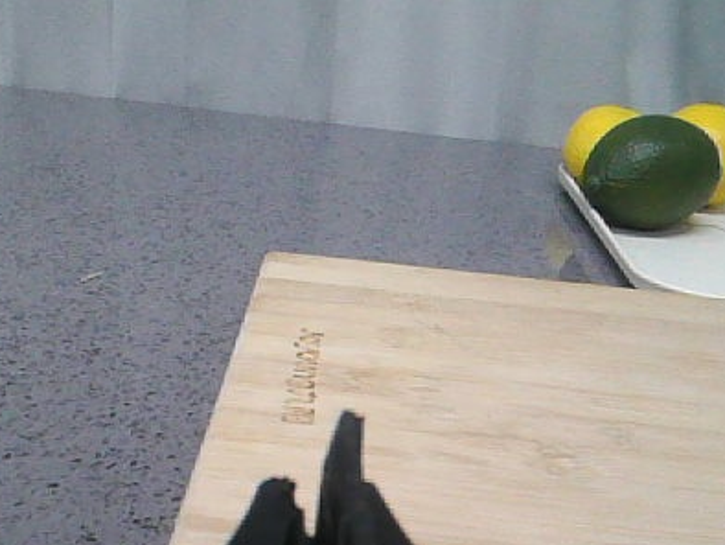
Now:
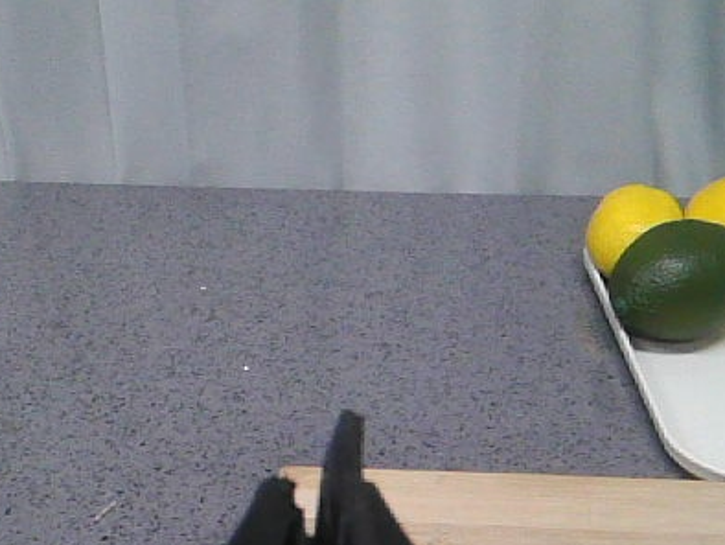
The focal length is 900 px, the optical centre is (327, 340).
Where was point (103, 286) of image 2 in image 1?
[96, 158]
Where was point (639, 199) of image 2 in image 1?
[611, 114]
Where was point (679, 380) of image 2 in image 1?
[649, 249]
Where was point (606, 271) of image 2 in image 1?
[580, 168]
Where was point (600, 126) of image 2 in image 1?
[577, 80]
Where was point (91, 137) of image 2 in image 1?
[90, 51]
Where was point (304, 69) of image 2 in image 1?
[303, 0]
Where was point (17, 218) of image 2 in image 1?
[11, 113]
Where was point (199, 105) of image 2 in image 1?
[199, 28]
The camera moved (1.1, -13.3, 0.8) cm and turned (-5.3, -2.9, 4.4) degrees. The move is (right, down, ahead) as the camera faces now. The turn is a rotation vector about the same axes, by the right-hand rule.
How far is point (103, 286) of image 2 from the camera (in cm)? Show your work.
Match in image 1: (96, 158)
Lens distortion: small
Without the rotation = (96, 158) rotated by (5.3, 2.9, -4.4) degrees = (123, 89)
Disparity in y = 89 - 286 = -197 px
Pixels from centre = 89 - 340 = -251 px
Depth = (focal length * move down - pixels from centre * move ahead) / disparity = (900 * (-13.3) - (-251) * 0.8) / (-197) = (-11970 - (-200.8)) / (-197) = -11769.2 / (-197) = 59.7 cm
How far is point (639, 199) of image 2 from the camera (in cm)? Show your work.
Match in image 1: (611, 114)
Lens distortion: small
Without the rotation = (611, 114) rotated by (5.3, 2.9, -4.4) degrees = (649, -6)
Disparity in y = -6 - 199 = -205 px
Pixels from centre = -6 - 340 = -346 px
Depth = (focal length * move down - pixels from centre * move ahead) / disparity = (900 * (-13.3) - (-346) * 0.8) / (-205) = (-11970 - (-276.8)) / (-205) = -11693.2 / (-205) = 57.0 cm
